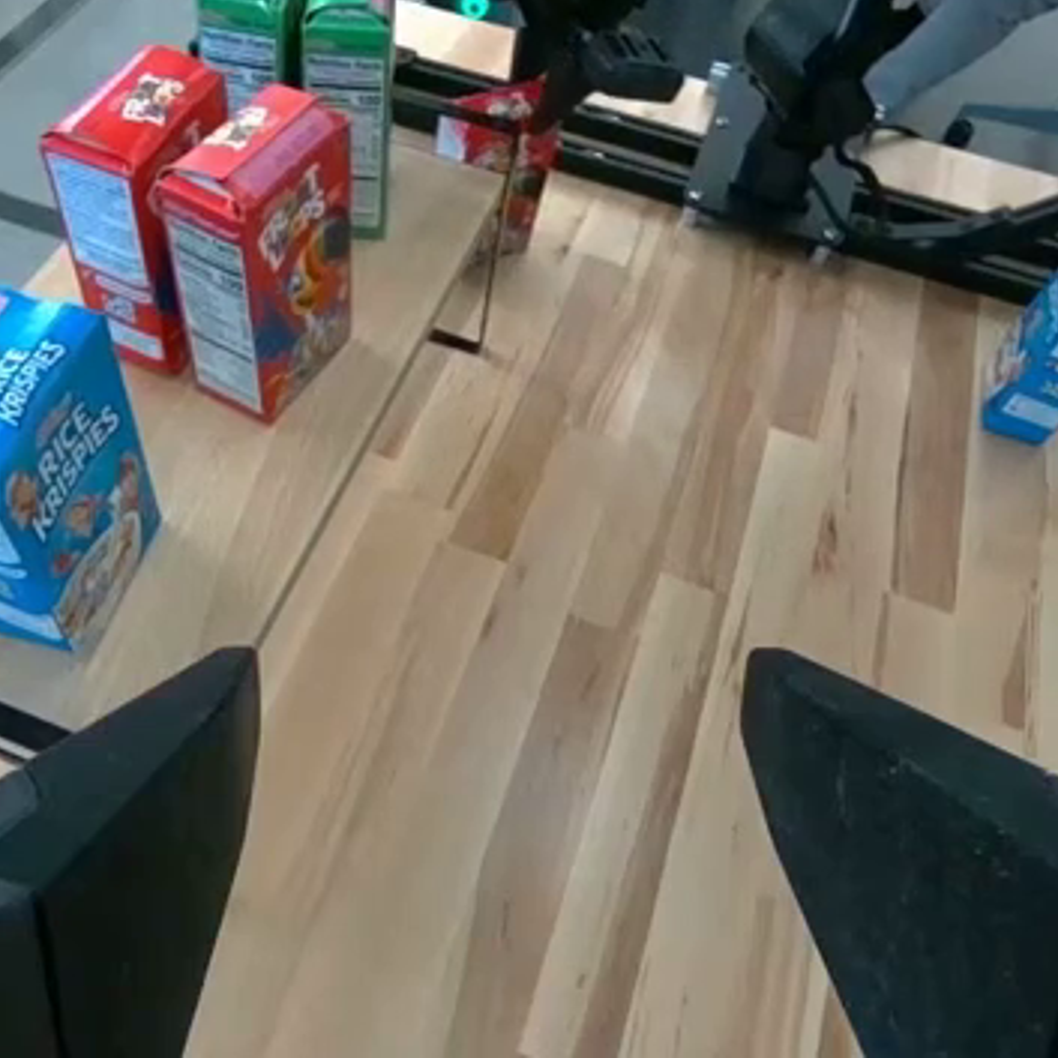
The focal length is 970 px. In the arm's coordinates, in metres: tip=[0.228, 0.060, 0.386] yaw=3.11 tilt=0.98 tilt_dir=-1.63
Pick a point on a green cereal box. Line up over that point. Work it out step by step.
Green cereal box: at (349, 55)
Spot straight below the gripper: below the image
Offset right in the image ≈ -0.040 m
Offset up in the image ≈ 0.372 m
Image right, in the arm's axes = (cos(yaw), sin(yaw)) = (cos(3.11), sin(3.11)) = (-1.000, 0.032)
Image up, in the arm's axes = (-sin(yaw), cos(yaw)) = (-0.032, -1.000)
Move = offset right * image right + offset up * image up = -0.040 * (-1.000, 0.032) + 0.372 * (-0.032, -1.000) = (0.028, -0.373) m
New position = tip + move = (0.228, 0.060) + (0.028, -0.373) = (0.256, -0.313) m
Length of the move = sqrt(0.028^2 + (-0.373)^2) = 0.374 m
Lined up already (within 0.02 m)? 0.374 >= 0.02, so no
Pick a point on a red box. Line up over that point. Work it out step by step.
Red box: at (256, 193)
Spot straight below the gripper: below the image
Offset right in the image ≈ -0.068 m
Offset up in the image ≈ 0.258 m
Image right, in the arm's axes = (cos(yaw), sin(yaw)) = (cos(3.11), sin(3.11)) = (-1.000, 0.032)
Image up, in the arm's axes = (-sin(yaw), cos(yaw)) = (-0.032, -1.000)
Move = offset right * image right + offset up * image up = -0.068 * (-1.000, 0.032) + 0.258 * (-0.032, -1.000) = (0.060, -0.260) m
New position = tip + move = (0.228, 0.060) + (0.060, -0.260) = (0.288, -0.200) m
Length of the move = sqrt(0.060^2 + (-0.260)^2) = 0.267 m
Lined up already (within 0.02 m)? 0.267 >= 0.02, so no
